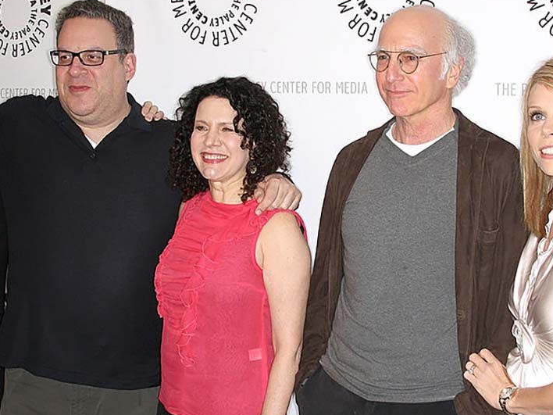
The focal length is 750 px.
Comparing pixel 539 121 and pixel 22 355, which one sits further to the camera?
pixel 22 355

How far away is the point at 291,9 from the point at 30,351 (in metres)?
1.56

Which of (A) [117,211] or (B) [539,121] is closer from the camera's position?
(B) [539,121]

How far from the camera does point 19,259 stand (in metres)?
2.39

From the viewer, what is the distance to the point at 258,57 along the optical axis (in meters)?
2.95

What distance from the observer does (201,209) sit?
7.26 feet

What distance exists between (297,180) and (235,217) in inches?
35.9

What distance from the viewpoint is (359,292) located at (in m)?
2.10

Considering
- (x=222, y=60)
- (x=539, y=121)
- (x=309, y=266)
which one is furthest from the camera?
(x=222, y=60)

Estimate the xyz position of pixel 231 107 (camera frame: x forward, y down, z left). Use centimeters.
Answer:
(212, -28, 13)

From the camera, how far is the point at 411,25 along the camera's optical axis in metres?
2.09

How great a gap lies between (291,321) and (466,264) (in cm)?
48

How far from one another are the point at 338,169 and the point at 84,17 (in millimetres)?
985

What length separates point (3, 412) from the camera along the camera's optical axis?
7.91 ft

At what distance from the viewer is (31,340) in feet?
7.67

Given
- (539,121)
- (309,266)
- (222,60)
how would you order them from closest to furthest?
(539,121) < (309,266) < (222,60)

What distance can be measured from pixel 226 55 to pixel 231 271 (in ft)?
4.08

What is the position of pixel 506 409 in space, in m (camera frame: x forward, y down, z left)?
(1.78, 0.47, -0.54)

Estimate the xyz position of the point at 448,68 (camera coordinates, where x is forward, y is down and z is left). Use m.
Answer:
(2.11, -0.38, -0.48)

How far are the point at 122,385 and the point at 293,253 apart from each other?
0.74 metres

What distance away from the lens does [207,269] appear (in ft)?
6.71

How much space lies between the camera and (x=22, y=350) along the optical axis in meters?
2.33

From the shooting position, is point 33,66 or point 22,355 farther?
point 33,66
